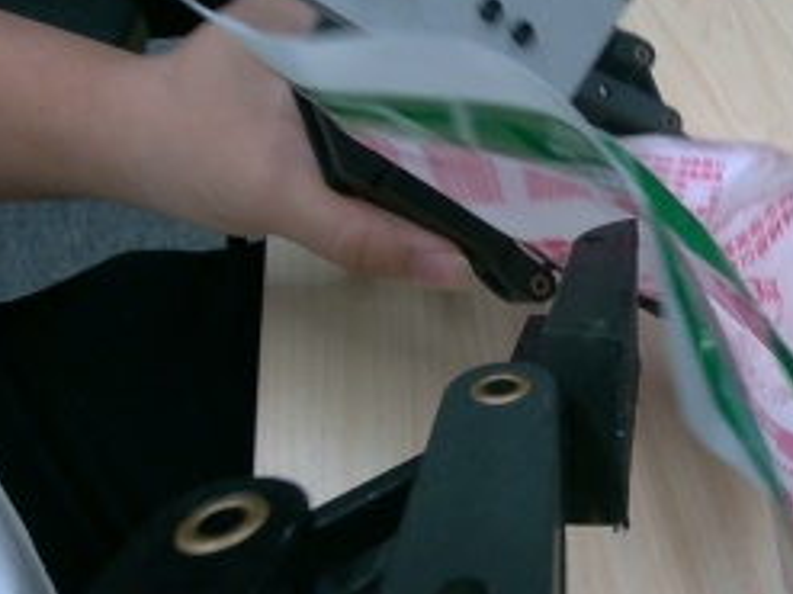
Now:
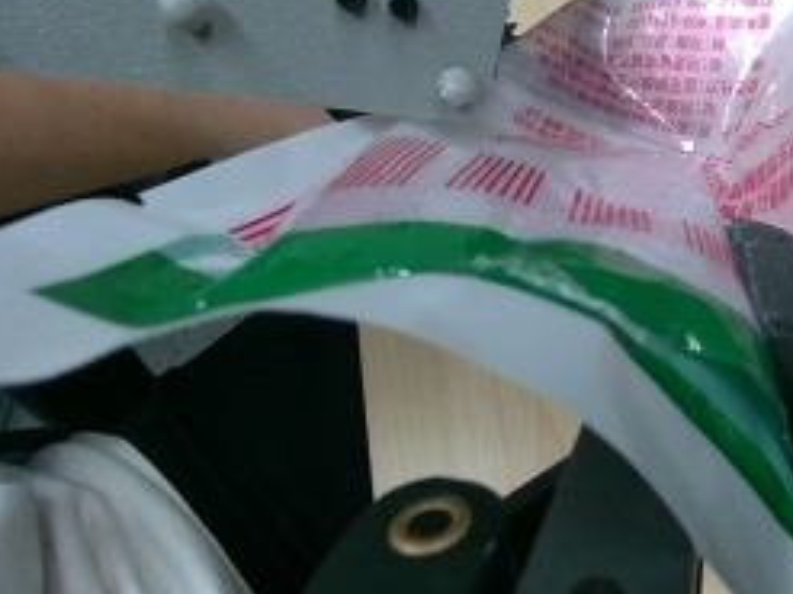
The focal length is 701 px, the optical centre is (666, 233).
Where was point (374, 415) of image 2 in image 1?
[268, 411]
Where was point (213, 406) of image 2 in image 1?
[51, 360]
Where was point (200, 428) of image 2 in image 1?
[29, 384]
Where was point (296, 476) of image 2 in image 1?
[144, 458]
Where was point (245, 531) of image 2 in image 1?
[65, 516]
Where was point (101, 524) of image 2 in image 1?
out of view
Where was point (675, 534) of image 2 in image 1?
on the gripper
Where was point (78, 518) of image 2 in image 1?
out of view
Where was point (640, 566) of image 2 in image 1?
on the gripper
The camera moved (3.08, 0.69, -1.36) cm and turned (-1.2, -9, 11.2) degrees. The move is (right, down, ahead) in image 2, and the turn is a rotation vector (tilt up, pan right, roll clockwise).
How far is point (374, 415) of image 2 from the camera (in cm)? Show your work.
Match in image 1: (268, 411)
Lens distortion: small
With the camera's turn undone = (268, 411) rotated by (1.2, 9, -11.2) degrees = (440, 442)
Disparity in x = 440 - 374 = 66 px
Pixels from centre = 440 - 666 = -226 px
Depth = (focal length × move right - pixels from centre × move ahead) / disparity = (701 × 3.08 - (-226) × (-1.36)) / 66 = (2159.08 - 307.36) / 66 = 1851.72 / 66 = 28.1 cm
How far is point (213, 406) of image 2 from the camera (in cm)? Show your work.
Match in image 1: (51, 360)
Lens distortion: small
With the camera's turn undone = (51, 360) rotated by (1.2, 9, -11.2) degrees = (255, 426)
Disparity in x = 255 - 213 = 42 px
Pixels from centre = 255 - 666 = -411 px
Depth = (focal length × move right - pixels from centre × move ahead) / disparity = (701 × 3.08 - (-411) × (-1.36)) / 42 = (2159.08 - 558.96) / 42 = 1600.12 / 42 = 38.1 cm
